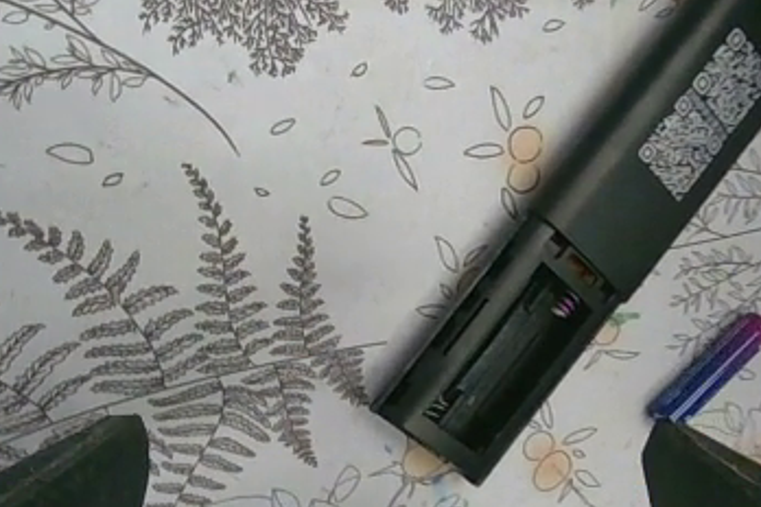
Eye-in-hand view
Q: At what distance from the camera does the purple-blue battery at <744, 337> appear? Report lengths in inches.
A: ~9.9 inches.
Q: Is the purple-blue battery at <744, 337> right of the gripper or left of it?
A: Right.
